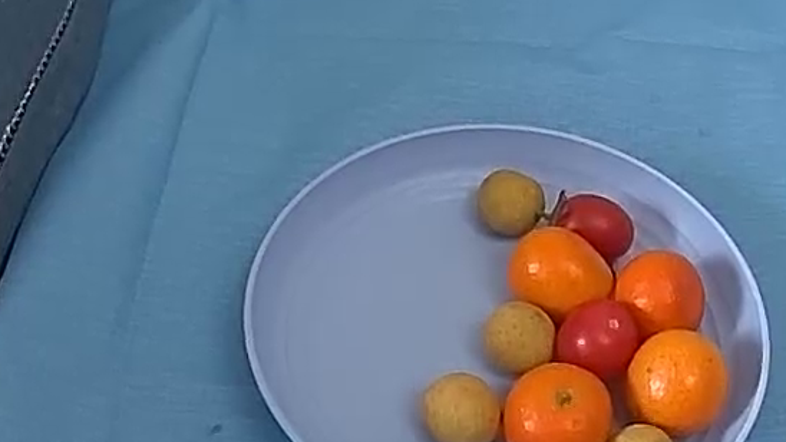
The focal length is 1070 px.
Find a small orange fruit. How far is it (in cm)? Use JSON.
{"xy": [558, 273], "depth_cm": 38.9}
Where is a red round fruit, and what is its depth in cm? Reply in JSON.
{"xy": [598, 337], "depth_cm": 36.8}
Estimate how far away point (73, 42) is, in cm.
53.0
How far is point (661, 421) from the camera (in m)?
0.355
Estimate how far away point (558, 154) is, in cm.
44.1
